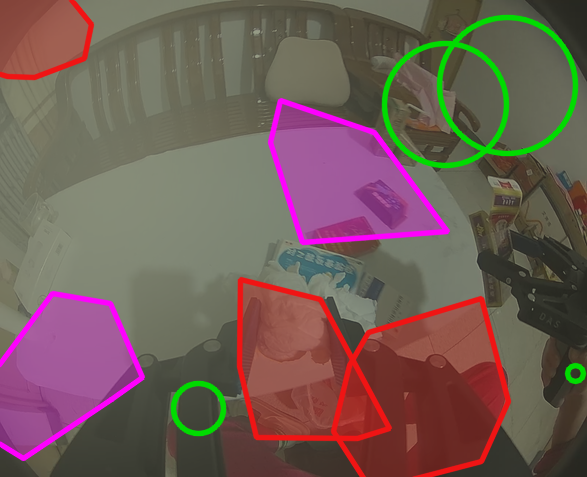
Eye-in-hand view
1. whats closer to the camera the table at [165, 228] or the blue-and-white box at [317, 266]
the blue-and-white box
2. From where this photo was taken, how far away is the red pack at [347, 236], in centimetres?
about 31.1 cm
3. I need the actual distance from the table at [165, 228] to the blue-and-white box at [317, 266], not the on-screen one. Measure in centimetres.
about 24.5 cm
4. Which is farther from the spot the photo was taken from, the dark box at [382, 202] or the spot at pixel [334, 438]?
the spot at pixel [334, 438]
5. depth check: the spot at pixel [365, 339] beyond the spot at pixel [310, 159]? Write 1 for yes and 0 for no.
0
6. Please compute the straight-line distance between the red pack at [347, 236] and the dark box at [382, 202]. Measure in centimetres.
about 9.7 cm
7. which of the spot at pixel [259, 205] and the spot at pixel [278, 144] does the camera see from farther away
the spot at pixel [278, 144]
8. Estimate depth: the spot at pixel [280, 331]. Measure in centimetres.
about 9.3 cm
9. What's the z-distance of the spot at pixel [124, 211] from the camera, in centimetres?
about 33.1 cm
